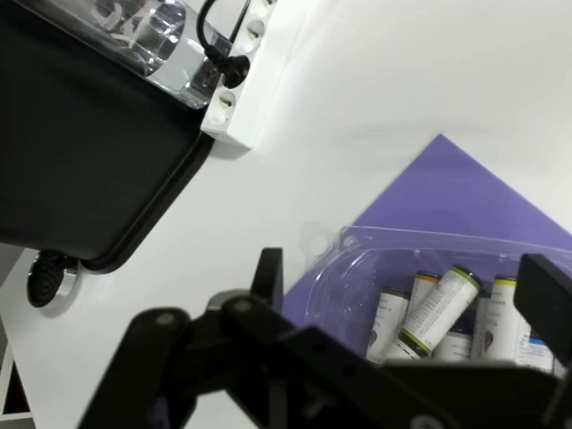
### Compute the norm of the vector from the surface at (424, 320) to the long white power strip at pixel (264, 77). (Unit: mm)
309 mm

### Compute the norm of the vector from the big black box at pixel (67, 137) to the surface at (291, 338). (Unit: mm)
429 mm

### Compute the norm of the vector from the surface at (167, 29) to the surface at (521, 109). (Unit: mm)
337 mm

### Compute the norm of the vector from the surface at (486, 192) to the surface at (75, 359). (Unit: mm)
517 mm

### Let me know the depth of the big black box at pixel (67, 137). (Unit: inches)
17.7 in

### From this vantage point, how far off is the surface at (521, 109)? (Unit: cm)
31.8 cm

